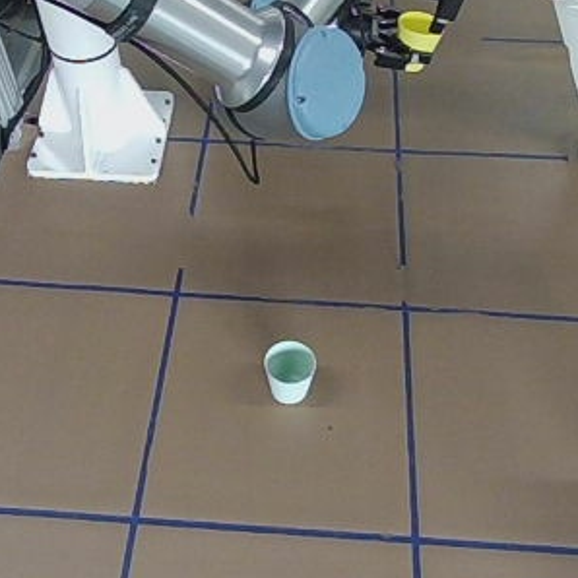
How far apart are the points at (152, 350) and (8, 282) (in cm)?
30.3
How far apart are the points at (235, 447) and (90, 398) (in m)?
0.25
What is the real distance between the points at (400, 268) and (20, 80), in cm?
81.9
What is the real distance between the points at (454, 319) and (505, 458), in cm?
26.0
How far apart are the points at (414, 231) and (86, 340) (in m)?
0.63
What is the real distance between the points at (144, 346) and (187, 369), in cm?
8.7
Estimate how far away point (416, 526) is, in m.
1.02
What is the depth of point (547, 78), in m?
1.61
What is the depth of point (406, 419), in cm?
111.6
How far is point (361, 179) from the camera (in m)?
1.42
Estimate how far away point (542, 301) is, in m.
1.25
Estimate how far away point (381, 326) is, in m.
1.22
